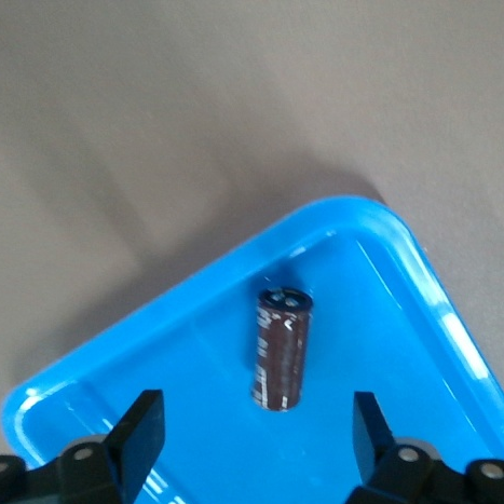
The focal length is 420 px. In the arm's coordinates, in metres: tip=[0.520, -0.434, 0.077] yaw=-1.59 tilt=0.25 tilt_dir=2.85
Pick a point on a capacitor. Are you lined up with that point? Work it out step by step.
Capacitor: at (282, 349)
Going straight down, the gripper lands at: (270, 352)
Error right in the image ≈ 0.007 m
Error up in the image ≈ 0.003 m
Image right, in the arm's axes = (cos(yaw), sin(yaw)) = (cos(-1.59), sin(-1.59)) = (-0.019, -1.000)
Image up, in the arm's axes = (-sin(yaw), cos(yaw)) = (1.000, -0.019)
Move = error right × image right + error up × image up = 0.007 × (-0.019, -1.000) + 0.003 × (1.000, -0.019) = (0.003, -0.007) m
New position = tip + move = (0.520, -0.434) + (0.003, -0.007) = (0.523, -0.441) m
Distance to move = √(0.003² + (-0.007)²) = 0.008 m
Lined up (within 0.02 m)? 0.008 < 0.02, so yes
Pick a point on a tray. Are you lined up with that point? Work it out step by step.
Tray: at (443, 324)
Going straight down, the gripper lands at: (270, 352)
Error right in the image ≈ 0.084 m
Error up in the image ≈ 0.019 m
Image right, in the arm's axes = (cos(yaw), sin(yaw)) = (cos(-1.59), sin(-1.59)) = (-0.019, -1.000)
Image up, in the arm's axes = (-sin(yaw), cos(yaw)) = (1.000, -0.019)
Move = error right × image right + error up × image up = 0.084 × (-0.019, -1.000) + 0.019 × (1.000, -0.019) = (0.017, -0.084) m
New position = tip + move = (0.520, -0.434) + (0.017, -0.084) = (0.537, -0.518) m
Distance to move = √(0.017² + (-0.084)²) = 0.086 m
Lined up (within 0.02 m)? 0.086 ≥ 0.02, so no
